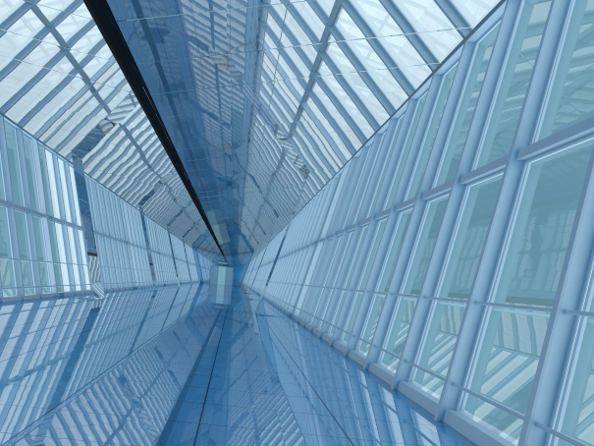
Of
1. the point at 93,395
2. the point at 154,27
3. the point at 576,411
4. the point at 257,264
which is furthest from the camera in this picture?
the point at 257,264

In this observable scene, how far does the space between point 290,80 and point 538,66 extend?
5846 mm

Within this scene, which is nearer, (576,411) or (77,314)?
(77,314)

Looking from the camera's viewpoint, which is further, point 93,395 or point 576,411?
point 576,411

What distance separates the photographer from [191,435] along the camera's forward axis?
18.7 ft

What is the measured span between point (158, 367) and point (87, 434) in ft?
13.0

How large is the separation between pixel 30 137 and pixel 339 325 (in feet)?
43.4

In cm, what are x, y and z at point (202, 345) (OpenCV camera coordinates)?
(-138, 169, 1280)

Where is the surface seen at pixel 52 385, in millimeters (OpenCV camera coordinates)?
(-2002, 1285, 7212)

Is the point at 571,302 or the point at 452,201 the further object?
the point at 452,201

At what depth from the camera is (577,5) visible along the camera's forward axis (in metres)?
34.7

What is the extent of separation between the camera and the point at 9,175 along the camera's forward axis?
832 inches

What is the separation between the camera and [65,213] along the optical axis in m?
25.7

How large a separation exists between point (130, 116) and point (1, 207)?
21.3 m

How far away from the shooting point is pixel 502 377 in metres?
24.1

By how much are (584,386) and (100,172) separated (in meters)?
17.4

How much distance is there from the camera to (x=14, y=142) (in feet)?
125

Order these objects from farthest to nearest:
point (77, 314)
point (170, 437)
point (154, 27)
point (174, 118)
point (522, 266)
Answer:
point (522, 266) → point (77, 314) → point (174, 118) → point (154, 27) → point (170, 437)

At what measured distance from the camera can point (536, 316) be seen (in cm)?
2557

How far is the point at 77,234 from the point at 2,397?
65.1ft

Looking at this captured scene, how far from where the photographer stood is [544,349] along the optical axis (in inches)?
222

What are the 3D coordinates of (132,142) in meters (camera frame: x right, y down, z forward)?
(-3.83, -1.80, 19.36)

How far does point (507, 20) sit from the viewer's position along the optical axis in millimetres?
9901
